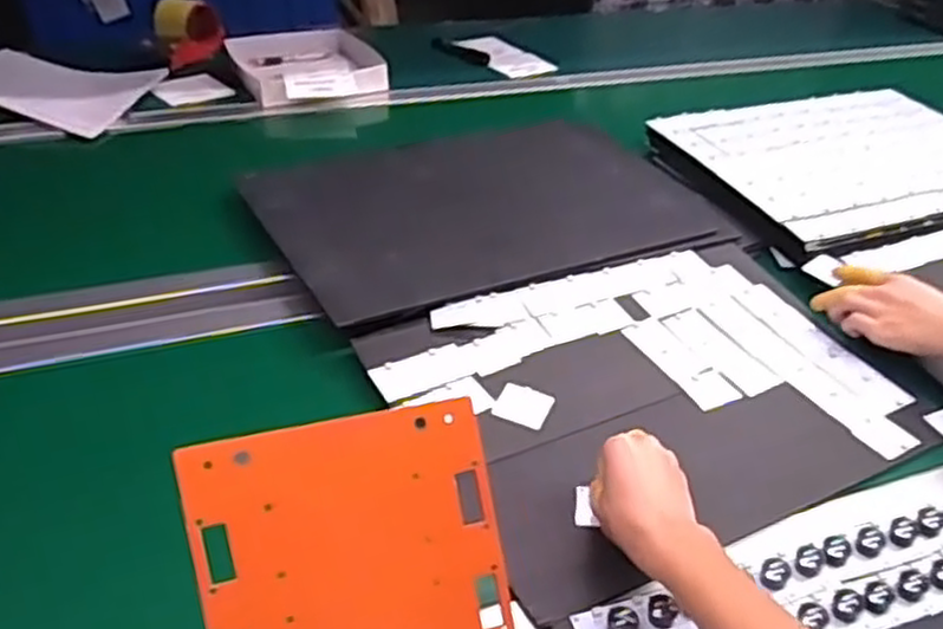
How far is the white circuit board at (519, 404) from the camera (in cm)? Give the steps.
Opposite edges: (497, 396), (548, 416)
True span ≈ 5.2 cm
Span in pixels = √((548 - 497)² + (416 - 396)²) = 55 px
Focal length ≈ 850 px
Distance from the camera = focal length · true span / span in pixels = 850 · 5.2 / 55 = 80.4 cm
